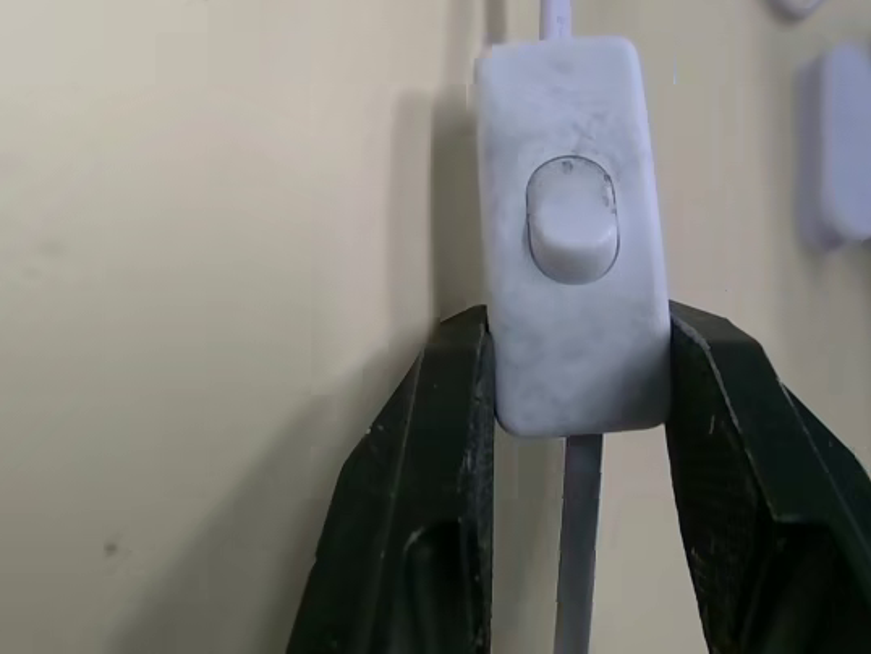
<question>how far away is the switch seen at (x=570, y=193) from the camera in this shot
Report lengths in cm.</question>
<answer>In camera coordinates, the switch seen at (x=570, y=193) has a depth of 8.5 cm.</answer>
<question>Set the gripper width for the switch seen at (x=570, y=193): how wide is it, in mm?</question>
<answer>The switch seen at (x=570, y=193) measures 12 mm across.</answer>
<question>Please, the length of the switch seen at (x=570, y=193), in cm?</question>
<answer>At full length, the switch seen at (x=570, y=193) measures close to 1.8 cm.</answer>
